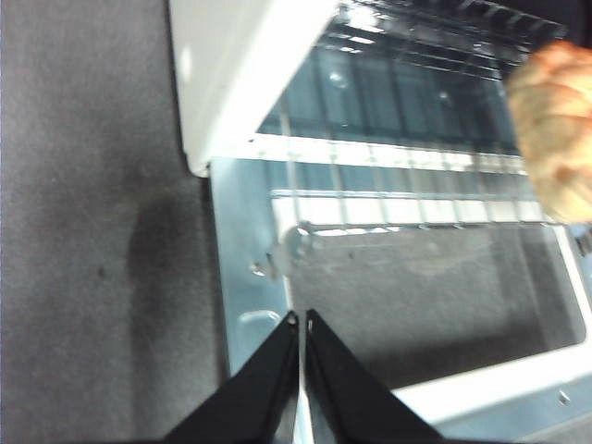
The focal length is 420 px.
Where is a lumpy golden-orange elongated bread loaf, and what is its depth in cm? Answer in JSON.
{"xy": [549, 88], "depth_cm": 24.0}
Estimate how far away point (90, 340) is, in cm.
19.7
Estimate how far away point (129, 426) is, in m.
0.193
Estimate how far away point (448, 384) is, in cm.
22.9
